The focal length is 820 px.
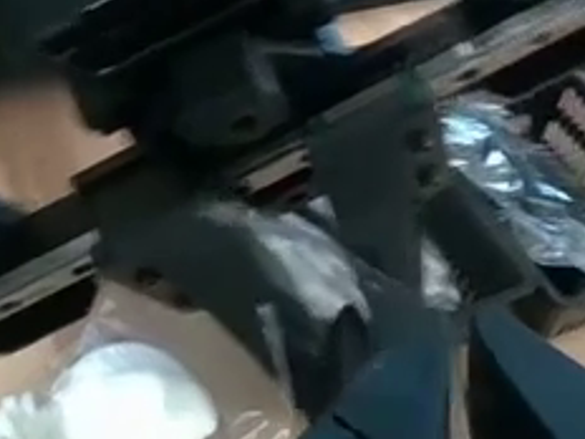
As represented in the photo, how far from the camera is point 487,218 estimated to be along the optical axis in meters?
0.371

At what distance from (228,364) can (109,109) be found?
220mm

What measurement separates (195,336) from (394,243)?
23.0 centimetres

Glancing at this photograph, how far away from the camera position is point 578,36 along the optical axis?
0.614 feet

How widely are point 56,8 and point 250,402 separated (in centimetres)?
25.6

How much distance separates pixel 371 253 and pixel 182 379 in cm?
19.9

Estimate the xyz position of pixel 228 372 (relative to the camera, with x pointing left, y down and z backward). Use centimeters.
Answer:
(2.7, 6.8, -37.6)

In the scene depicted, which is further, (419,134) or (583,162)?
(583,162)

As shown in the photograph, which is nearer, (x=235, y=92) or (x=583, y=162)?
(x=235, y=92)

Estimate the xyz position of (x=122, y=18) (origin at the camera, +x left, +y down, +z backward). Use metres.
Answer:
(0.029, -0.035, -0.145)

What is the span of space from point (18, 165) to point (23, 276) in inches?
11.28

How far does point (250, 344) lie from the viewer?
0.574 feet

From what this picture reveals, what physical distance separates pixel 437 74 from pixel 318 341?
2.55 inches

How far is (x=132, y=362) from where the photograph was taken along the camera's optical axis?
35.2 centimetres

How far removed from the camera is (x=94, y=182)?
18.3 centimetres

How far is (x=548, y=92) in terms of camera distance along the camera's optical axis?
1.527 feet

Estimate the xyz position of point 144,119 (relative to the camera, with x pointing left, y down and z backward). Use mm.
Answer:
(31, -22, -181)

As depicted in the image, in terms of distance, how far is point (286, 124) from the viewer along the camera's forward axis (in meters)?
0.183

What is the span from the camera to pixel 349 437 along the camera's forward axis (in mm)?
69

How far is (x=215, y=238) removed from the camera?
0.569 feet
